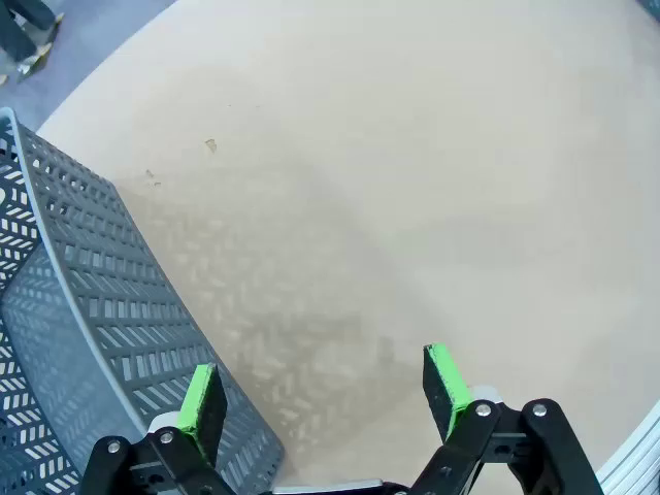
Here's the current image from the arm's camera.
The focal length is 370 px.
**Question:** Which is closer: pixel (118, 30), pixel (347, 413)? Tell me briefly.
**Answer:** Pixel (347, 413) sits closer.

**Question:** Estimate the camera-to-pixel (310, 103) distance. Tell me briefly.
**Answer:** About 273 millimetres.

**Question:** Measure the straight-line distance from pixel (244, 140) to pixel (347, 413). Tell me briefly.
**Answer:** The distance is about 214 millimetres.

